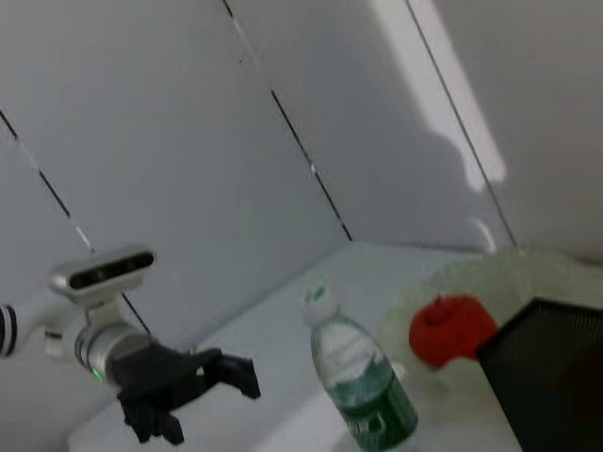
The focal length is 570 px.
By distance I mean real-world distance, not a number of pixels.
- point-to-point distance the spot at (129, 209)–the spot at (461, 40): 23.4 inches
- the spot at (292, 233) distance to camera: 42.3 inches
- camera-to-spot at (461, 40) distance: 24.7 inches
